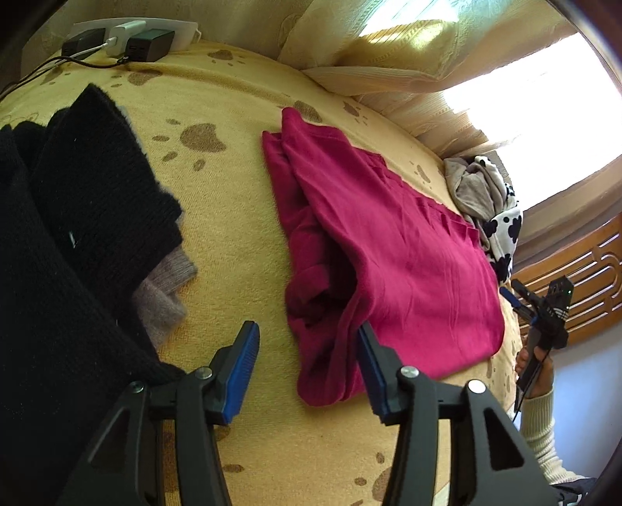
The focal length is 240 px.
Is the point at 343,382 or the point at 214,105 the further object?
the point at 214,105

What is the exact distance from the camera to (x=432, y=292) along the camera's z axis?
0.224 metres

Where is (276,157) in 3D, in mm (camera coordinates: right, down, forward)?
(-25, -93, 189)

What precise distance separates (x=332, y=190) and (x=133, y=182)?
0.140 meters

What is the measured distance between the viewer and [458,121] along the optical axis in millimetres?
389

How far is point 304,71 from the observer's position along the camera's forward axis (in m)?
0.313

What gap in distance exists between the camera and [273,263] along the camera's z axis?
0.525ft

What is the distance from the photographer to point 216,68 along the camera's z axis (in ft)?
0.705

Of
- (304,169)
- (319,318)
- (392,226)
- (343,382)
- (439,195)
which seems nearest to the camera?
(343,382)

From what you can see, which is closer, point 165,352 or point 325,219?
point 165,352

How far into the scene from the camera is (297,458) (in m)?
0.114

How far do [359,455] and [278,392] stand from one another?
3.39 inches

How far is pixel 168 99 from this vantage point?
0.162 metres

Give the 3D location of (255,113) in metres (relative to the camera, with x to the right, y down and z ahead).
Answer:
(-0.054, -0.162, 0.215)

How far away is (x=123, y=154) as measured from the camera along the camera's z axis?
0.218 feet

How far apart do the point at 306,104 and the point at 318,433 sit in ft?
1.147

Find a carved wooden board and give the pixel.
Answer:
(583, 269)

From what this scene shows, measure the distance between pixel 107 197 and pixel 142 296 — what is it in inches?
1.78
